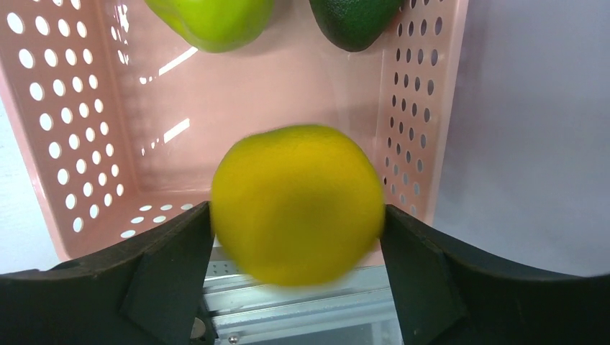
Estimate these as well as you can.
**Which object, the spot at pixel 424,32 or the spot at pixel 519,158, has more distance to the camera?**
the spot at pixel 519,158

**Which object, the spot at pixel 328,26 or the spot at pixel 75,297, has more distance to the camera?**
the spot at pixel 328,26

**Which object, the spot at pixel 102,110 or the spot at pixel 184,32, has more distance to the camera?**
the spot at pixel 102,110

**How far does the camera sit from the spot at pixel 301,209? A rough figure will do. Don't use digits.**
twelve centimetres

